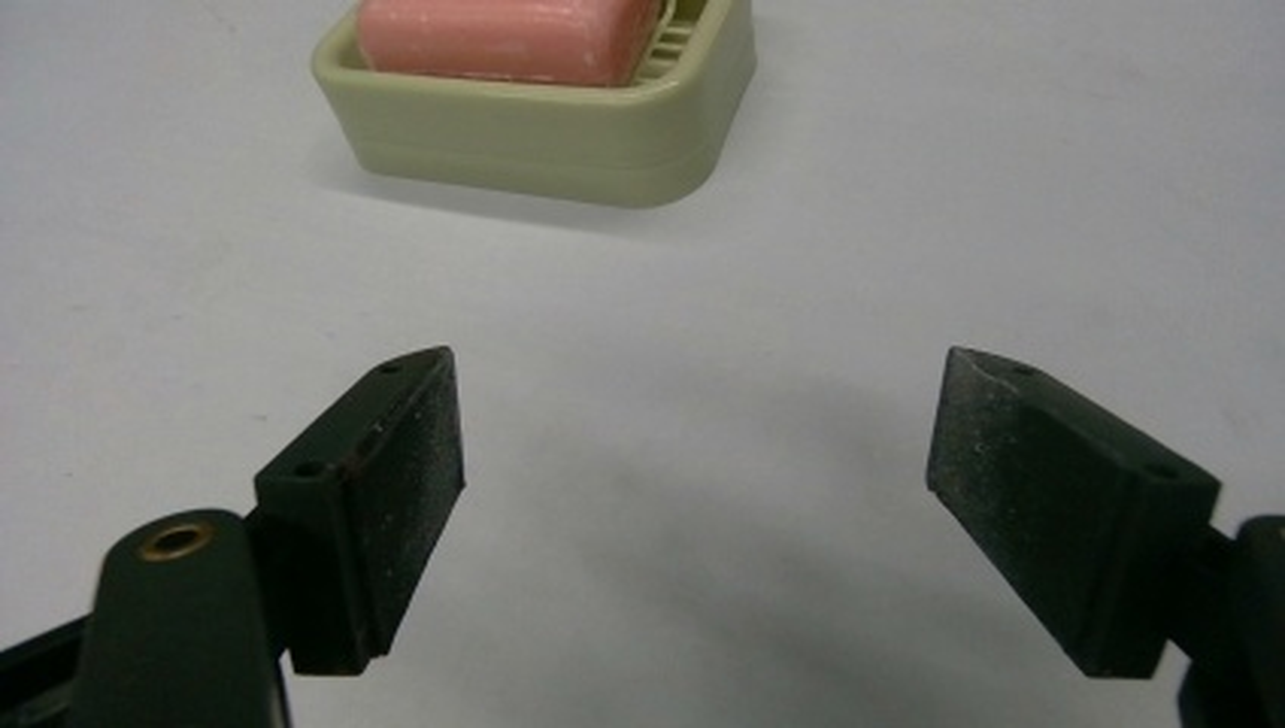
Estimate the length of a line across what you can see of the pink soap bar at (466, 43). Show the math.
Real span ≈ 8.1 cm
Opposite edges: (359, 43), (647, 43)
Span in pixels = 647 - 359 = 288 px
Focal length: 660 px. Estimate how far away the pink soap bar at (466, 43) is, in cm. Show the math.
Distance = focal length · real span / span in pixels = 660 · 8.1 / 288 = 18.6 cm
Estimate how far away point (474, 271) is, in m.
0.182
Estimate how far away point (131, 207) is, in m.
0.223
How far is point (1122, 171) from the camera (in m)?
0.168
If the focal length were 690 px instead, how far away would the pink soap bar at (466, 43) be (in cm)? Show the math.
Distance = focal length · real span / span in pixels = 690 · 8.1 / 288 = 19.4 cm
